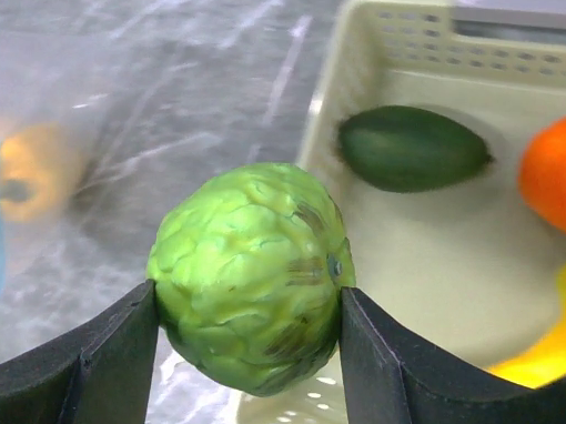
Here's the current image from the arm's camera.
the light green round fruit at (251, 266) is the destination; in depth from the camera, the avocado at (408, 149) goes closer
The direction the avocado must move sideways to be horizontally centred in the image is left.
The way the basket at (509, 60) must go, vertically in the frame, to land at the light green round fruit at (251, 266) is down.
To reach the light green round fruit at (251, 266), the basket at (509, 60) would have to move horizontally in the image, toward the left.
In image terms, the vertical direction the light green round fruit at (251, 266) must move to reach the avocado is up.
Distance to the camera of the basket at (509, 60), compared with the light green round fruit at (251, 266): farther.
